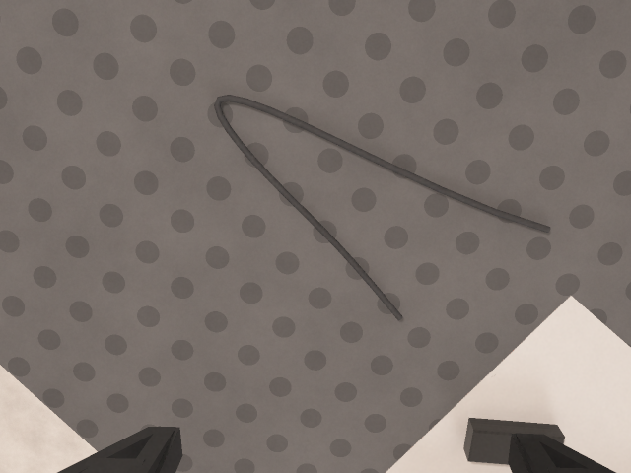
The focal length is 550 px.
Query: How far apart, point to point, are the spot at pixel (483, 466) and the block located at (496, 438)? No need to be exact.
Result: 4 cm.
Query: Judging from the image, how far is the spot at pixel (145, 186) from the spot at pixel (602, 186)? No need to be exact.
Result: 26 cm.
Query: Where along the depth axis is the block located at (496, 438), counting from the camera? No need to be exact.
Result: 34 cm.
Query: Estimate depth: the spot at pixel (222, 259). No need to be exact.
Result: 33 cm.
Query: What distance separates the spot at pixel (145, 186) from the camera? No need to be exact.
Result: 32 cm.
Query: Range to the spot at pixel (301, 178)? No need to be exact.
Result: 32 cm.
Query: Taking 56 cm as the threshold, is the spot at pixel (492, 241) beyond it from the camera? (yes/no)
Result: No.
